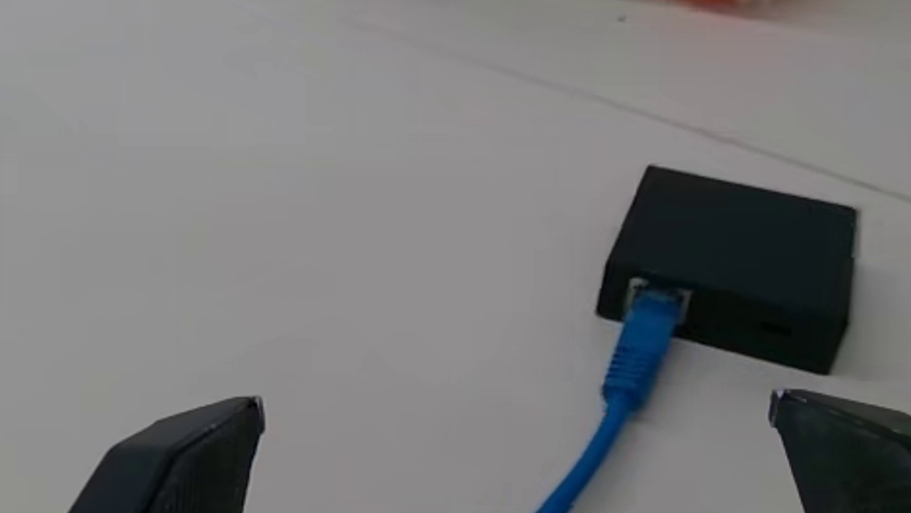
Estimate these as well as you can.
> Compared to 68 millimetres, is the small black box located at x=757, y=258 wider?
Nope.
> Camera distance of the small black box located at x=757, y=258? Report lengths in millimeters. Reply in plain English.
176 millimetres.
